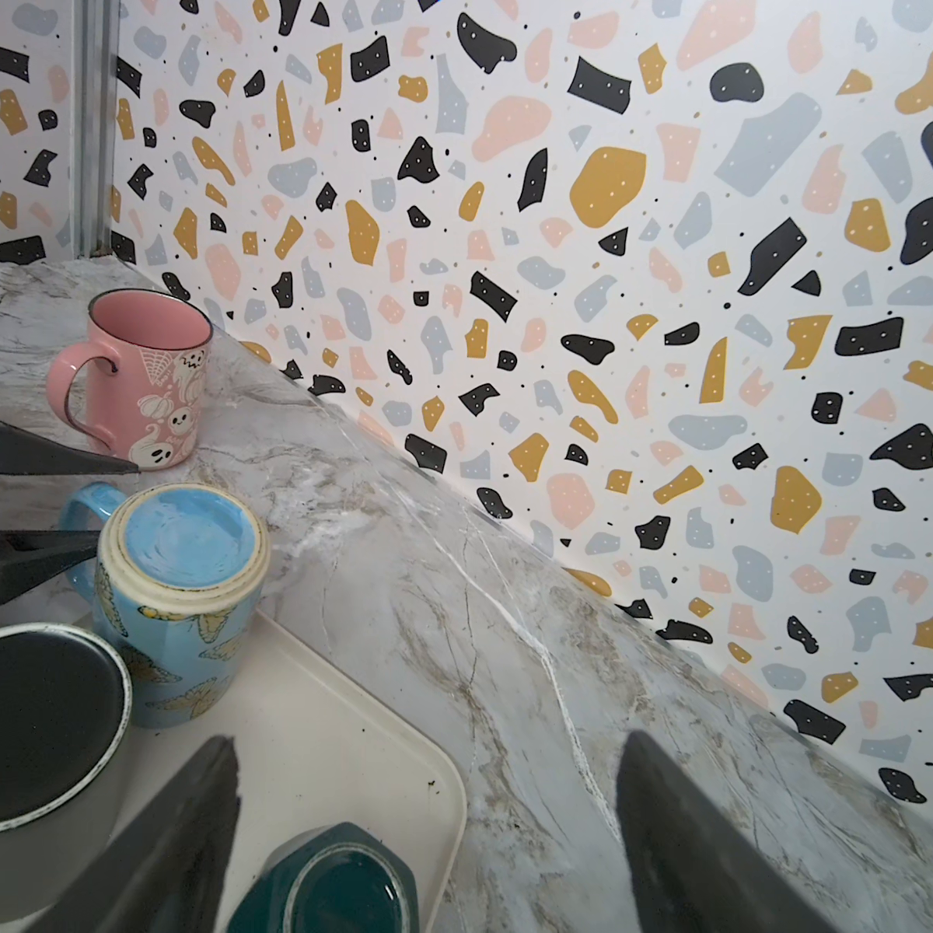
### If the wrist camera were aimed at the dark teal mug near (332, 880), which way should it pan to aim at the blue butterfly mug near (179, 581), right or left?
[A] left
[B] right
A

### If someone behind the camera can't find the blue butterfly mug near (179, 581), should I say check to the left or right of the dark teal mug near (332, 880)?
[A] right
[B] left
B

